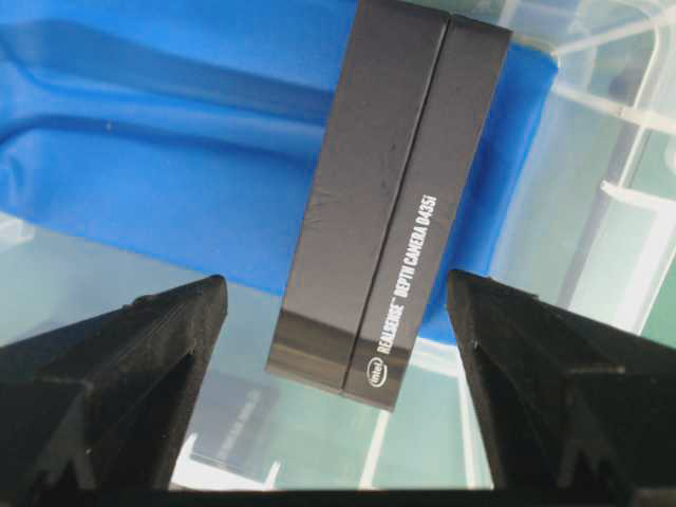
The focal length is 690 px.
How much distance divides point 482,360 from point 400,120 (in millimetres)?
119

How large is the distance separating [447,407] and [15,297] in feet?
0.861

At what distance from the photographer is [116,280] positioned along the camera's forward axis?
396 mm

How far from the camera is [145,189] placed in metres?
0.352

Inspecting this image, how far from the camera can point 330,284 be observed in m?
0.253

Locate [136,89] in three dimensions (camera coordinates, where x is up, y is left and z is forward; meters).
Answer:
(0.086, 0.098, 0.340)

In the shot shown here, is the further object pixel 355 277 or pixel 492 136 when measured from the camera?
pixel 492 136

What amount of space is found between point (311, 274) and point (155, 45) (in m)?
0.155

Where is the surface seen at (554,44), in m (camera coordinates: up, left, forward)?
(0.094, -0.094, 0.296)

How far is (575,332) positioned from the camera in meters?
0.104

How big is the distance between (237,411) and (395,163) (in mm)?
193

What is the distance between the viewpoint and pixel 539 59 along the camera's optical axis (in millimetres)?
300

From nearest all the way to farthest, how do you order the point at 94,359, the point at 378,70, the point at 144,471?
1. the point at 94,359
2. the point at 144,471
3. the point at 378,70

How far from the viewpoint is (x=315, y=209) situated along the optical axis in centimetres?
24.8

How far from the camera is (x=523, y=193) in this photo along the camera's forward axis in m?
0.314

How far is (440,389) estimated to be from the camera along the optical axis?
344 millimetres

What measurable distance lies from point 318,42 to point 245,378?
19.3cm

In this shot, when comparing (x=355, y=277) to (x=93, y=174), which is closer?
(x=355, y=277)

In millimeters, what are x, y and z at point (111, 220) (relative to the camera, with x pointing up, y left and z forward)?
(22, 117, 359)

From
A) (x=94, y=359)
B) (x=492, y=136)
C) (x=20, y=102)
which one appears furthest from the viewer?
(x=20, y=102)

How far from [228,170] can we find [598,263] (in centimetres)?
20.3

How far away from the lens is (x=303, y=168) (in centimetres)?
33.5
